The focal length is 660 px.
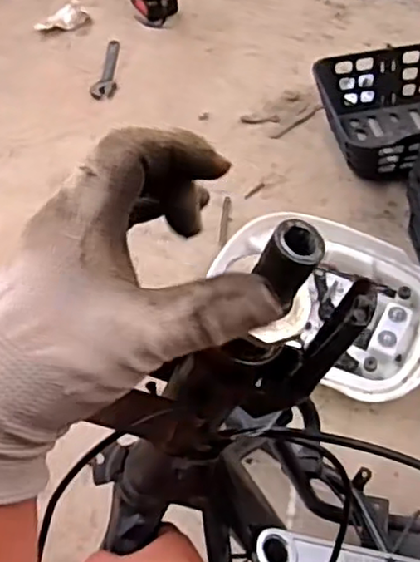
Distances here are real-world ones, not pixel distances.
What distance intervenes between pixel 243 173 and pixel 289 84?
0.946ft

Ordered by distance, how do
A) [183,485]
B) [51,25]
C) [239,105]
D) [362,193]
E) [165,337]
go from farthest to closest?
[51,25]
[239,105]
[362,193]
[183,485]
[165,337]

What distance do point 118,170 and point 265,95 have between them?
4.099ft

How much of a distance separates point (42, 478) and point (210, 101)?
1.268 m

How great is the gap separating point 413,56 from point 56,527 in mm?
1104

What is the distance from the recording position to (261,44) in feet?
5.152

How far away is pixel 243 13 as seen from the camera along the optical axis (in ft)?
5.500

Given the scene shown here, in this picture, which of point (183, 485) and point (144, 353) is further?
point (183, 485)

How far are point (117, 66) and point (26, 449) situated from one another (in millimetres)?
1427

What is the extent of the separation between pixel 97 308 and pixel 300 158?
3.682ft

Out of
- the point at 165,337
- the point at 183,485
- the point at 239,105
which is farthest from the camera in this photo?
the point at 239,105

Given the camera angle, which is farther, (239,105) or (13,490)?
(239,105)

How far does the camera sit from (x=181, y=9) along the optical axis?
1.677m

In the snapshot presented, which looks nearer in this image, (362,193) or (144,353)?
(144,353)

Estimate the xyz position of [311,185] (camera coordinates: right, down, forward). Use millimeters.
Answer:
(200, -186, 1271)

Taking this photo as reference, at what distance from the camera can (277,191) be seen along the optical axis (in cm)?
127.6

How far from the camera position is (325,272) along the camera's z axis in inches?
43.59

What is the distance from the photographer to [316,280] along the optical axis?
110.2 cm

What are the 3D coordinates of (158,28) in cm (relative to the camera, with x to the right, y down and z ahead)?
(-12.3, -62.5, 164.8)

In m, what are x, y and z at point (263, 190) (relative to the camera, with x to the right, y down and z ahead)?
(0.107, -0.176, 1.281)

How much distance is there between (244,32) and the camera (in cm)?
161.0

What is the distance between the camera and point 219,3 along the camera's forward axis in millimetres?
1704

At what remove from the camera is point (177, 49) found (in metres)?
1.594
